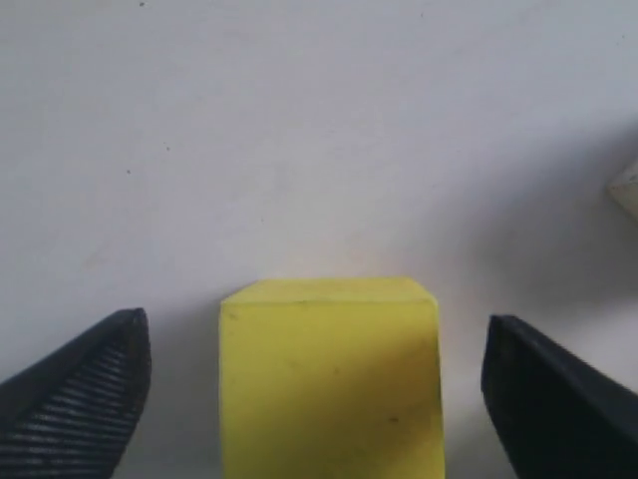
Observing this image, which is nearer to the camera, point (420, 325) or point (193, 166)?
point (420, 325)

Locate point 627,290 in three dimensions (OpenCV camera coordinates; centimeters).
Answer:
(11.4, 2.7, 18.2)

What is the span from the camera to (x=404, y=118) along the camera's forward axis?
0.19m

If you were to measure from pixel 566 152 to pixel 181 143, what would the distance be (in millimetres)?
148

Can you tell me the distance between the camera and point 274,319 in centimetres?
13.1

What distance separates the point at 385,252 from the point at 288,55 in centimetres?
8.7

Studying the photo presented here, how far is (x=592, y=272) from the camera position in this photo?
18.4cm

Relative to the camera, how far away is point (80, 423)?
0.280ft

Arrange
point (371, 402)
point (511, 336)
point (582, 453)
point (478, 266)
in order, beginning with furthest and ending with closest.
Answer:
point (478, 266) → point (371, 402) → point (511, 336) → point (582, 453)

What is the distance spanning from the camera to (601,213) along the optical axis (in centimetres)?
18.4

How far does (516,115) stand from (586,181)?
35 mm

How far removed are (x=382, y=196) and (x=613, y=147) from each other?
0.286 ft

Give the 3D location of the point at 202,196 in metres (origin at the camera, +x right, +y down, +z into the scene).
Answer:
(-0.045, -0.008, 0.195)

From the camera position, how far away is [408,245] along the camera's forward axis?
189 millimetres

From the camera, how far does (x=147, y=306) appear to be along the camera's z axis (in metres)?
0.20

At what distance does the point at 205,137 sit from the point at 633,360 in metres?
0.18

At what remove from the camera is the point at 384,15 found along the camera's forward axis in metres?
0.19

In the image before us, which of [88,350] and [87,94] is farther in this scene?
[87,94]

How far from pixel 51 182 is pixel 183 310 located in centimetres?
7.5

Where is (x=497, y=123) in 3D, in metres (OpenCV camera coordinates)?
(0.069, -0.036, 0.188)

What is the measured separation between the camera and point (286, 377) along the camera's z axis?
130mm

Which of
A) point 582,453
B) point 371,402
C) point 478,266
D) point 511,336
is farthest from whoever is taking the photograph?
point 478,266

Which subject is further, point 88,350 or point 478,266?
point 478,266
